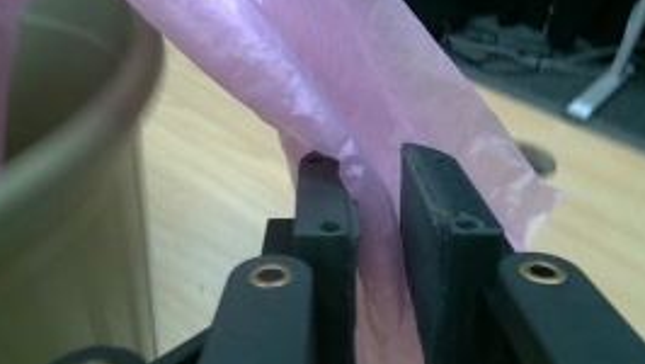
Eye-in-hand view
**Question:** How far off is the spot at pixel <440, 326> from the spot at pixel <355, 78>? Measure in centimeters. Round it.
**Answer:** around 7 centimeters

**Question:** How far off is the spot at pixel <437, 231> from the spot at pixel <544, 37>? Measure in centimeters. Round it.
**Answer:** around 230 centimeters

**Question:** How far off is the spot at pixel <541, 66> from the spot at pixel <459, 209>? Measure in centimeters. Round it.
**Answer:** around 209 centimeters

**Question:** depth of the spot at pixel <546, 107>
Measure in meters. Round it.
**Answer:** around 1.73 meters

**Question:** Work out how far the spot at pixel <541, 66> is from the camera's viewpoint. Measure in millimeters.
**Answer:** around 1955 millimeters

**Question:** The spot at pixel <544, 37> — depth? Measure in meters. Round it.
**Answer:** around 2.11 meters

